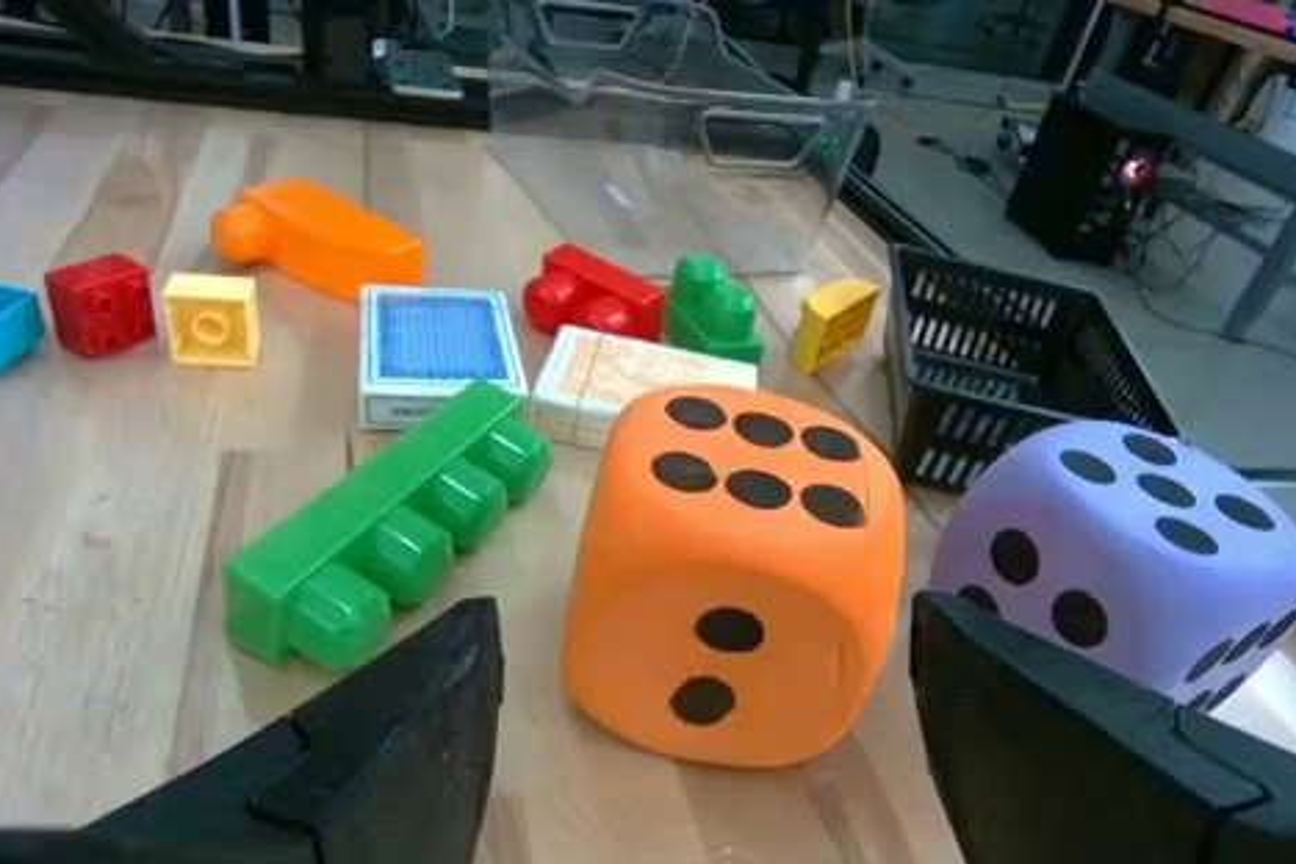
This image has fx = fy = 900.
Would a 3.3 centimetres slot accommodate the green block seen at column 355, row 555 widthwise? No.
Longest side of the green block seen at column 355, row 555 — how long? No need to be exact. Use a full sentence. Judging from the image, the green block seen at column 355, row 555 is about 12 centimetres long.
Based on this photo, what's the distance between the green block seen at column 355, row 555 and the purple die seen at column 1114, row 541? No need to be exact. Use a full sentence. Taking depth into account, the green block seen at column 355, row 555 and the purple die seen at column 1114, row 541 are 22 centimetres apart.
